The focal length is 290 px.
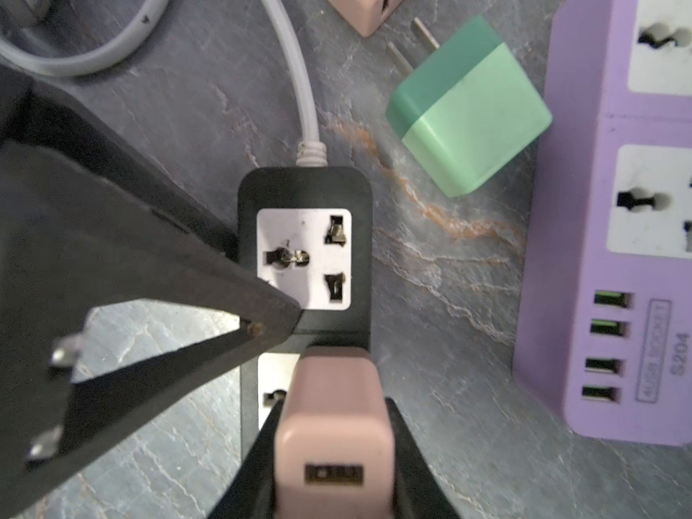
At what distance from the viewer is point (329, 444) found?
2.45 inches

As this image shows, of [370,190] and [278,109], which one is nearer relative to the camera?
[370,190]

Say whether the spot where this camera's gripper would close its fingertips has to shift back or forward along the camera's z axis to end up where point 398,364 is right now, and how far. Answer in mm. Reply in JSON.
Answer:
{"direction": "forward", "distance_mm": 44}

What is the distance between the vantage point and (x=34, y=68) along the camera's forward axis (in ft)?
0.40

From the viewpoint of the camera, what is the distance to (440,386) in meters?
0.14

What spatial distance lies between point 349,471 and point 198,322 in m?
0.10

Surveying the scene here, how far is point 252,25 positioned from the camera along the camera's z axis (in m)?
0.13

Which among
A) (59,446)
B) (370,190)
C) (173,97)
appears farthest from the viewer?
(173,97)

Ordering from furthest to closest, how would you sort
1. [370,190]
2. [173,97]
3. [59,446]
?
[173,97] → [370,190] → [59,446]

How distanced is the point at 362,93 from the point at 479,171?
61 millimetres

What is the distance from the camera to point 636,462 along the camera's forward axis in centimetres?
14.3

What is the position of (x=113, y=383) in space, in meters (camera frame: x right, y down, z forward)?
(-0.058, 0.029, 0.071)

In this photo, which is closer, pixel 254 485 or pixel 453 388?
pixel 254 485

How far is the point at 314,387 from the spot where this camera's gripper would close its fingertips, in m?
0.03

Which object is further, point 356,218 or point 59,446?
point 356,218

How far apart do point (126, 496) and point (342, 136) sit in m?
0.20

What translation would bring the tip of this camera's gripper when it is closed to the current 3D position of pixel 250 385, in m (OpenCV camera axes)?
(-0.030, -0.004, 0.013)

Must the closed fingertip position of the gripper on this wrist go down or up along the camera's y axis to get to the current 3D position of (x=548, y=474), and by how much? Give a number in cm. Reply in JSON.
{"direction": "down", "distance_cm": 4.6}

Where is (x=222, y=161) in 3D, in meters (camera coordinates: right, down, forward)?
(-0.058, -0.043, 0.132)

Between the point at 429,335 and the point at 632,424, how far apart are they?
71 mm

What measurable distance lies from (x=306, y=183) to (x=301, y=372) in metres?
0.06

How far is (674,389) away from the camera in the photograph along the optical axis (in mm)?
108

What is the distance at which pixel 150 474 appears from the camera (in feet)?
0.48

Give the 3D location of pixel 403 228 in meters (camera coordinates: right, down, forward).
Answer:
(0.026, -0.014, 0.135)

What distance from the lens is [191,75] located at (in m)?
0.13

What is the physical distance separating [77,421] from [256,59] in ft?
0.45

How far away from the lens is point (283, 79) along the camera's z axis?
129 millimetres
